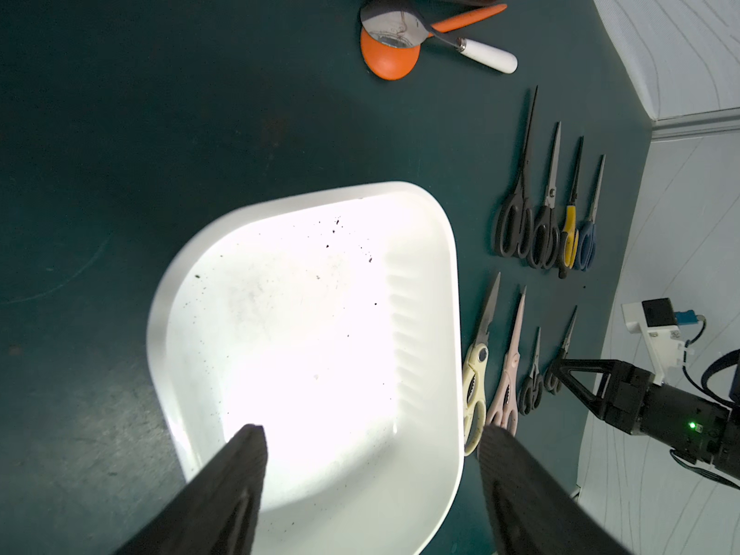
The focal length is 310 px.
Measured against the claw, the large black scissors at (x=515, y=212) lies right.
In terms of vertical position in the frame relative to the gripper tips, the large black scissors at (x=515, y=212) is further up.
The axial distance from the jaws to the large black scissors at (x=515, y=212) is 9.8 inches.
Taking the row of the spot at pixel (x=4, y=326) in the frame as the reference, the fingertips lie below it.
